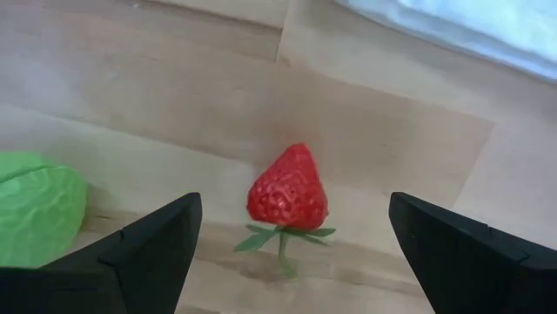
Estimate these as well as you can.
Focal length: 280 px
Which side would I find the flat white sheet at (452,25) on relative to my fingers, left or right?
right
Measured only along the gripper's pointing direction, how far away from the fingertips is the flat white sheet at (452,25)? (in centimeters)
approximately 1.5 centimeters
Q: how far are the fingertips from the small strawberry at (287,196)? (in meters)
approximately 0.011 meters
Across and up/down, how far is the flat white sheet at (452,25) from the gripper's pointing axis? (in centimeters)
5.2 centimeters right, 6.4 centimeters up
